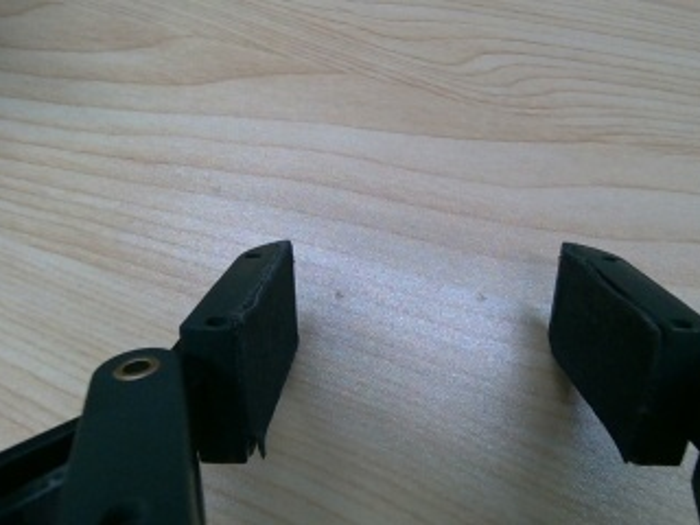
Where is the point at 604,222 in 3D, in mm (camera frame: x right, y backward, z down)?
(66, -118, -10)

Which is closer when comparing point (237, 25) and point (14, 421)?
point (14, 421)

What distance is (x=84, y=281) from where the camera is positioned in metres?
0.119

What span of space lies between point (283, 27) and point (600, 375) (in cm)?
14.6

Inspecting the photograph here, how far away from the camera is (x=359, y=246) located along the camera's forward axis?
11.9 cm

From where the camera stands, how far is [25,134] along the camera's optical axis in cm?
14.4

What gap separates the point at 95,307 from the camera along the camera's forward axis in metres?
0.115

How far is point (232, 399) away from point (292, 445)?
3.4cm

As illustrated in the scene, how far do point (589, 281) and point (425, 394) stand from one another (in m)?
0.041

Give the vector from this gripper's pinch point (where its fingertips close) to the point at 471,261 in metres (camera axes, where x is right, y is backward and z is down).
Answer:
(0.012, -0.003, -0.009)

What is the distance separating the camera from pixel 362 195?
126mm

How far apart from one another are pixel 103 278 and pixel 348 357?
6.3 centimetres

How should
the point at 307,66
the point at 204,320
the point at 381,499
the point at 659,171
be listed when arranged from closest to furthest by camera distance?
the point at 204,320, the point at 381,499, the point at 659,171, the point at 307,66

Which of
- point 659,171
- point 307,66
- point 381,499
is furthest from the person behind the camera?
point 307,66

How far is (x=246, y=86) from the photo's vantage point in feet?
0.489

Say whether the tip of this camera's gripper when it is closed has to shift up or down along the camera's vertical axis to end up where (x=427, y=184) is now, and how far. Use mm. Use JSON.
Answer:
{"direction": "up", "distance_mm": 29}

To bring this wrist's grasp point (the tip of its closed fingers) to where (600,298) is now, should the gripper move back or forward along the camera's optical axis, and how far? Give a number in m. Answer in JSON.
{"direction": "back", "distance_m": 0.037}

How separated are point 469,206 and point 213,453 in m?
0.084

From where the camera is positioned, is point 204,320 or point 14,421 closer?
point 204,320

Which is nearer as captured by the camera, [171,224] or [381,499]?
[381,499]

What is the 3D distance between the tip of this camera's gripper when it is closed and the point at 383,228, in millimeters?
21

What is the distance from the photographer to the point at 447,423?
9.6 centimetres

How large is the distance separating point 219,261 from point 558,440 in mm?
87

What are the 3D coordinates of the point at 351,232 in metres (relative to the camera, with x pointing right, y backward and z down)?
(0.001, -0.121, -0.007)

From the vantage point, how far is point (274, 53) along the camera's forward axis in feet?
0.512

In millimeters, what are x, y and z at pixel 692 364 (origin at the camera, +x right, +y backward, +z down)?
(47, -62, 14)

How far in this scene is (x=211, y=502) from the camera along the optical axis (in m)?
0.092
